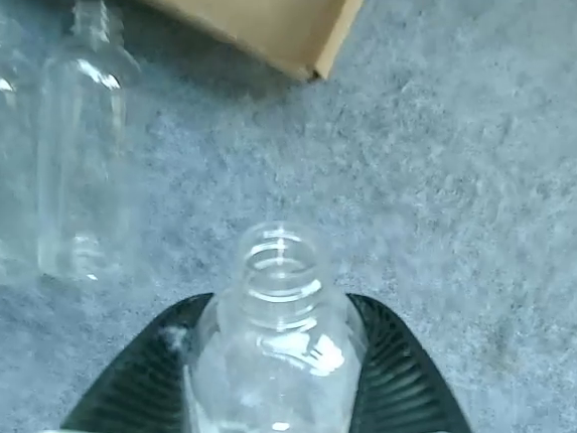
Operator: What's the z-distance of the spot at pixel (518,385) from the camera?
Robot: 25.7 centimetres
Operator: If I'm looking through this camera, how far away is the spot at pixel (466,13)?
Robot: 21.2 centimetres
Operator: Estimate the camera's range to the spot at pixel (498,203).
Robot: 23.4 centimetres
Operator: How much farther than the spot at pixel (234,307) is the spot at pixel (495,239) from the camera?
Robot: 12.9 centimetres
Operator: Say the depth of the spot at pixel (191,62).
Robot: 20.9 centimetres
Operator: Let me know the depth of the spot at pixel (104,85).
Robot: 20.8 centimetres
